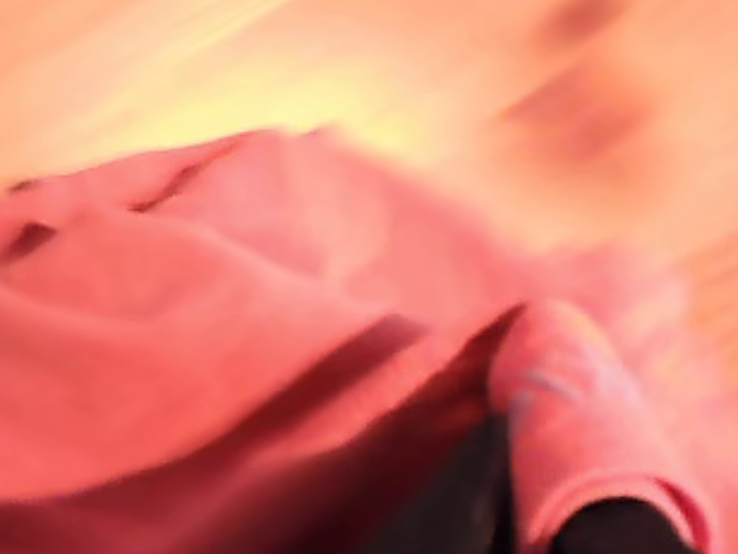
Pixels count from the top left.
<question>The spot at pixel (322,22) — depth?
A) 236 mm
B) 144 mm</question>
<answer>A)</answer>
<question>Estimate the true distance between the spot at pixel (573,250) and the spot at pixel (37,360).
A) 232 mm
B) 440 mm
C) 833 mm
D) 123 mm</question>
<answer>D)</answer>
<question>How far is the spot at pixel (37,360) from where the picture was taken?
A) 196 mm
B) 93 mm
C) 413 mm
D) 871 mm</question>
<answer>A)</answer>
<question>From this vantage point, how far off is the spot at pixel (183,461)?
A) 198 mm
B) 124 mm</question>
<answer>A)</answer>
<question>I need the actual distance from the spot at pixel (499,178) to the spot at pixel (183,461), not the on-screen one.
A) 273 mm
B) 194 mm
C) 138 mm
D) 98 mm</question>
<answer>D)</answer>
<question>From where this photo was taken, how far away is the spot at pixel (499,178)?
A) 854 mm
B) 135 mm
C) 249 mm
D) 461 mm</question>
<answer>C)</answer>
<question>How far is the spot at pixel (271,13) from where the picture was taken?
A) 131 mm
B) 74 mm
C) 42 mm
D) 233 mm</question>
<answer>D)</answer>
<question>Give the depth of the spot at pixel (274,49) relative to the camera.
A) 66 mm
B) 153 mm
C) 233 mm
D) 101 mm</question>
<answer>C)</answer>
